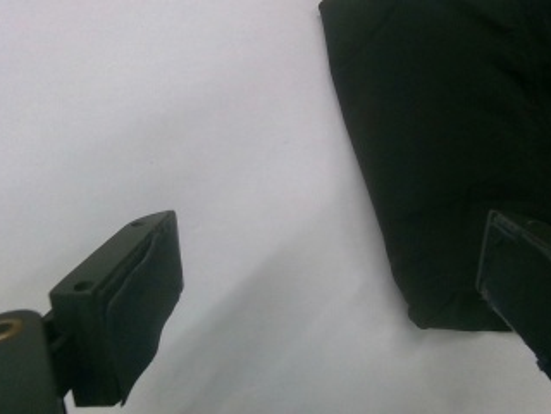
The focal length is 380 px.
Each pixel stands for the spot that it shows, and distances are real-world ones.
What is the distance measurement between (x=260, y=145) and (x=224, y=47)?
0.232 ft

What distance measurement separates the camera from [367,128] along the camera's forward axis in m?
0.185

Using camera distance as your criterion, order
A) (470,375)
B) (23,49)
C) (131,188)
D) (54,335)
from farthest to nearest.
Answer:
(23,49)
(131,188)
(470,375)
(54,335)

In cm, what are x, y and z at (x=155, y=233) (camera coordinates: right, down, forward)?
(-2.6, 0.6, 8.4)

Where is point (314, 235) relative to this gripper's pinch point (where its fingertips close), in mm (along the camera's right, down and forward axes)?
(2, 5, 46)

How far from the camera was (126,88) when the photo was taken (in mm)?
190

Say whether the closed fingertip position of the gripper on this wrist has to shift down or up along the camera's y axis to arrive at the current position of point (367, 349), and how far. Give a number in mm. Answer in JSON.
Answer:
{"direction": "down", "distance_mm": 46}

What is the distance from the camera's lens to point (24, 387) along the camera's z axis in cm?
4.9

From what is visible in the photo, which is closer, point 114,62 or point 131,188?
point 131,188

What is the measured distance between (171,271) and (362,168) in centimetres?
11.3

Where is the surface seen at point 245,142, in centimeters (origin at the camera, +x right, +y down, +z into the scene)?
(-1.4, -3.1, 17.9)

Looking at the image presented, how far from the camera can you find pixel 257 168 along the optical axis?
0.567ft

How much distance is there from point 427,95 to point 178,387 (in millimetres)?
176

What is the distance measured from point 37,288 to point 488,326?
171mm

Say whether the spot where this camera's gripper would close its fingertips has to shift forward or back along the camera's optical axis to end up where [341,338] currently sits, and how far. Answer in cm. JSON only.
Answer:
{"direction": "forward", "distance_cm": 2.6}

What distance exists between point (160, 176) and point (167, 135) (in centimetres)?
2.3

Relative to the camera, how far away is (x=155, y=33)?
21.1 cm

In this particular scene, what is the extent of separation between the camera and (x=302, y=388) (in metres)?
0.130

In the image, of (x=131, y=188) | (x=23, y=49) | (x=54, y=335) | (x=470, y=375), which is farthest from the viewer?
(x=23, y=49)

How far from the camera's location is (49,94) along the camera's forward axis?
0.185m

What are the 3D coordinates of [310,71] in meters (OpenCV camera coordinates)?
(0.020, -0.075, 0.206)

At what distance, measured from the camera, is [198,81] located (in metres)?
0.196

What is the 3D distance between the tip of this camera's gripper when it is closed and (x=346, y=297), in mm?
46

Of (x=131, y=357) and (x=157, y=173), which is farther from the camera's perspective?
(x=157, y=173)

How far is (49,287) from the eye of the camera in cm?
14.1

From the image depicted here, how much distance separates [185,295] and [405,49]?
6.83 inches
